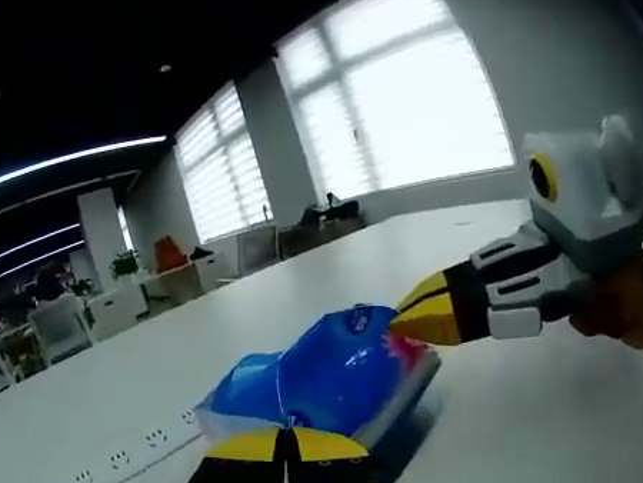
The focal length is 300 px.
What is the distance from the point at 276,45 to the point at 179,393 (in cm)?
335.0

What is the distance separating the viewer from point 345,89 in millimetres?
2413

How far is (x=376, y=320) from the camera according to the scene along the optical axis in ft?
0.665

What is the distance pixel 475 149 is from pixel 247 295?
1907 mm

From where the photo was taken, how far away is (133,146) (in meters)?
3.855

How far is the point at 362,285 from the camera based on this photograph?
560 mm

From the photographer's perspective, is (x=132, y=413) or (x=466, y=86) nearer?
(x=132, y=413)

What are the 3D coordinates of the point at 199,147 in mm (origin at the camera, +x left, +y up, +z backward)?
(1711, 1401, -3984)

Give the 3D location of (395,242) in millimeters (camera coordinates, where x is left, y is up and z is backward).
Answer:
(-233, 1, -945)

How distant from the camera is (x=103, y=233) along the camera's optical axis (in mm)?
4180

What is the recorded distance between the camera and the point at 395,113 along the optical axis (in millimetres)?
2209

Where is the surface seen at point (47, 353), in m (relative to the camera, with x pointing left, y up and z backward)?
(2.154, -0.793, -1.529)

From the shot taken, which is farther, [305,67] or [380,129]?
[305,67]

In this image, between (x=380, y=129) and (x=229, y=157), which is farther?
(x=229, y=157)

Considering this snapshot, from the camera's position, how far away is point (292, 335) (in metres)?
0.398

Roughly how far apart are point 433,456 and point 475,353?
0.409 ft

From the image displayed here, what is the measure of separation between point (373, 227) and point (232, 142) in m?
2.667

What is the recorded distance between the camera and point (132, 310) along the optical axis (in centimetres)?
258.1

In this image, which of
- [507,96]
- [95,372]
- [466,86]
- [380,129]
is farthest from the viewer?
[380,129]

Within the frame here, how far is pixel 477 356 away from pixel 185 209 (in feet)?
15.876

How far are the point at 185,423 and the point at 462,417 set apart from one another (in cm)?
24.2

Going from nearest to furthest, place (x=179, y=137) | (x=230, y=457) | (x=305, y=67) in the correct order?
(x=230, y=457), (x=305, y=67), (x=179, y=137)

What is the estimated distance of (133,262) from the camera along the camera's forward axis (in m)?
3.156
